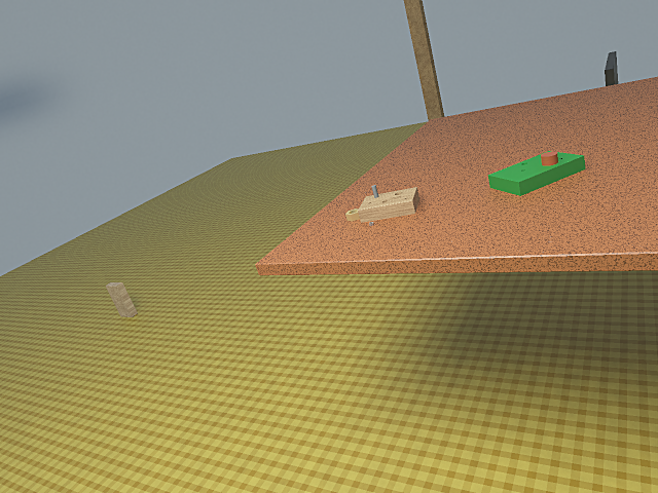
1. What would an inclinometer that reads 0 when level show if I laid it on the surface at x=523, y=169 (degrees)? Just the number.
0
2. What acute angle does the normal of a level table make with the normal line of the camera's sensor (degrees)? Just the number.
69
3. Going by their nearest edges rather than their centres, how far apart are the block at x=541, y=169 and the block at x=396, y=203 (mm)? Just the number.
157
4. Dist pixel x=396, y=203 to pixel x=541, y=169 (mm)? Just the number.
302
